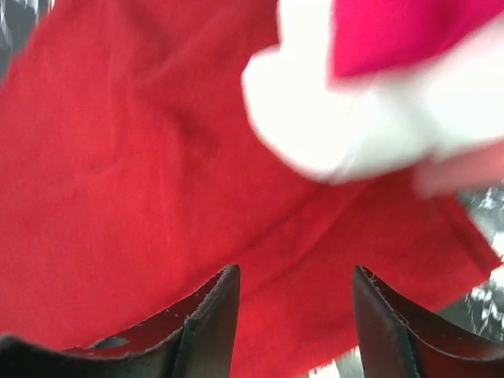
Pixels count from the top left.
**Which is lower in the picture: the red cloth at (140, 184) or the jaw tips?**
the jaw tips

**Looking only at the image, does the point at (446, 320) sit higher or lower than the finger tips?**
lower

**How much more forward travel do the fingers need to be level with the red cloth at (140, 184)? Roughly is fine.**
around 13 centimetres

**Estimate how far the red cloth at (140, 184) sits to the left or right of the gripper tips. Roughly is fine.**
left by 12 centimetres

